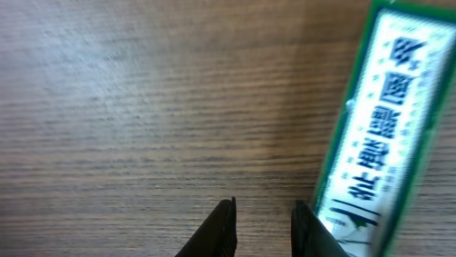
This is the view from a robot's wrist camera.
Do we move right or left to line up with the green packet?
Relative to the gripper, the green packet is on the right.

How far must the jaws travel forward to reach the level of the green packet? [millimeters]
Depth-wise, along the approach, the green packet lies in front of the fingers by 19 mm.

